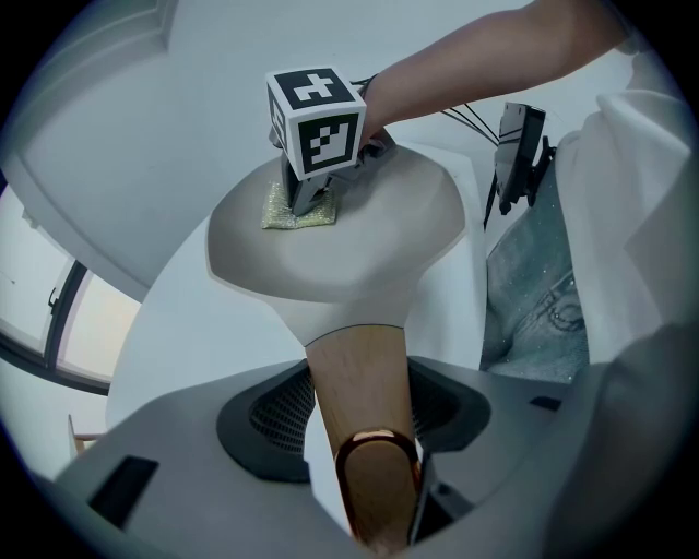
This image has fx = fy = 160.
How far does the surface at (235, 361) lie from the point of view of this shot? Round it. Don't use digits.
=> eighteen centimetres
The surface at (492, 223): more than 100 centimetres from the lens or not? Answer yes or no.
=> no
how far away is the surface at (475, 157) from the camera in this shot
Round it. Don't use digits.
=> forty centimetres
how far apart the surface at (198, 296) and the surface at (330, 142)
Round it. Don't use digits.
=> thirty-two centimetres
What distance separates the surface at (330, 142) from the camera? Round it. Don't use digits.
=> thirteen centimetres
